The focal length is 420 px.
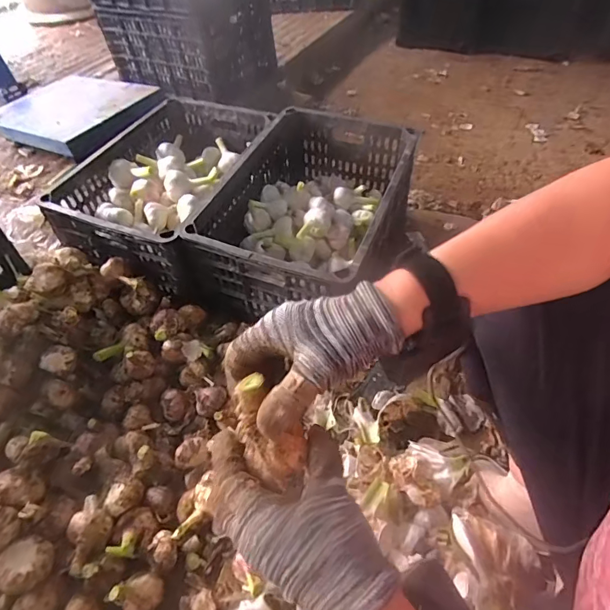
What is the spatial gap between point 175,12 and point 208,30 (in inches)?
3.19

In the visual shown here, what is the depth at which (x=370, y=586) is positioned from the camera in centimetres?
23.2

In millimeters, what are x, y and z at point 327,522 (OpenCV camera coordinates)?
(14, 129, 251)

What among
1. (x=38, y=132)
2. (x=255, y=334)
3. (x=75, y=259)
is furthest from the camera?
(x=38, y=132)

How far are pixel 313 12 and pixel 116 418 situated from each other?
1633 mm

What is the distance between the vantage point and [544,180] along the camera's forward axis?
1073 millimetres

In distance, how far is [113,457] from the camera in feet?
2.012

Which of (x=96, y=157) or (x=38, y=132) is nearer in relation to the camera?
(x=96, y=157)

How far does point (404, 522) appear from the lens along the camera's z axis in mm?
515

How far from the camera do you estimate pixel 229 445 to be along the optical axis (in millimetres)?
288

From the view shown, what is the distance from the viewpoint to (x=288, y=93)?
129.5cm

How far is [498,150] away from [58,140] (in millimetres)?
1094

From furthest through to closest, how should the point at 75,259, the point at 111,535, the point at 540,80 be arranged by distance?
the point at 540,80 > the point at 75,259 > the point at 111,535

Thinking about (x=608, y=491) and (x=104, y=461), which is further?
(x=104, y=461)

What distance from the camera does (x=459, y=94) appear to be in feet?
4.513

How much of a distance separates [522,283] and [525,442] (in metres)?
0.169

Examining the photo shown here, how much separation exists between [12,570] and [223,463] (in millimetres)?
396

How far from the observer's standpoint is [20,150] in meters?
1.089

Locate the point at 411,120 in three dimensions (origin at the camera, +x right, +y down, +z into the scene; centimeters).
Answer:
(33.0, -57.2, 131.2)

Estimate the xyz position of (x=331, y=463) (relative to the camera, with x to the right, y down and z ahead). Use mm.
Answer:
(17, 105, 280)

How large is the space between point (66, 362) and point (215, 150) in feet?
1.868

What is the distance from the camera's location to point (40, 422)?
2.025 ft

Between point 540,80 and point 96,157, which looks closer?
point 96,157
